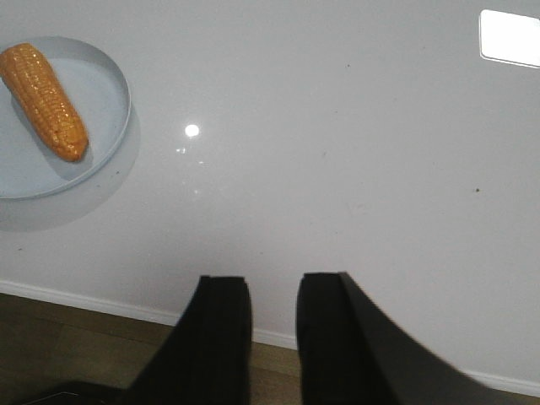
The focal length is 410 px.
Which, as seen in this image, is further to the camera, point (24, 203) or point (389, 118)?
point (389, 118)

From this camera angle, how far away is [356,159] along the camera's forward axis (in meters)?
0.41

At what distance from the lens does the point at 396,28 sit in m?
0.49

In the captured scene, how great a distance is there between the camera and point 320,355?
0.08 meters

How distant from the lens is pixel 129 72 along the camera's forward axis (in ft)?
1.47

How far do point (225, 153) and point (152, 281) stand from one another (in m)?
0.14

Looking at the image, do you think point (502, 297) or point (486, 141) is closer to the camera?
point (502, 297)

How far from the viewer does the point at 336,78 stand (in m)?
0.45

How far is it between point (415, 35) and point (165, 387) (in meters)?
0.50

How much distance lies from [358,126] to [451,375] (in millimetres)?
377

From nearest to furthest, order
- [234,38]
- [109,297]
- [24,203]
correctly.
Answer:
1. [109,297]
2. [24,203]
3. [234,38]

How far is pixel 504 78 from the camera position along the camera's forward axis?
464 millimetres

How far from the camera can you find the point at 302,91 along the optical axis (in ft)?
1.46

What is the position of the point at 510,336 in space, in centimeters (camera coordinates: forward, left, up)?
(35.1, -20.3, -12.0)

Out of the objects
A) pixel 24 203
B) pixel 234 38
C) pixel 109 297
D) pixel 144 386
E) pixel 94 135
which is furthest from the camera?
pixel 234 38

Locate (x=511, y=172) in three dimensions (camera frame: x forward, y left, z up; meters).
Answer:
(0.415, -0.242, 0.020)

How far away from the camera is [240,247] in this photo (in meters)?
0.37

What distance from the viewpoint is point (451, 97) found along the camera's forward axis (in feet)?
1.48

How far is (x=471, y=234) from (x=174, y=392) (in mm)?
377

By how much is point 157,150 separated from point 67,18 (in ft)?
0.68

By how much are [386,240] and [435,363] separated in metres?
0.32

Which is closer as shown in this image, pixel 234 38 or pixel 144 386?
pixel 144 386

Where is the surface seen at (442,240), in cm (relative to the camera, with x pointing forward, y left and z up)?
(38.3, -16.1, -4.4)
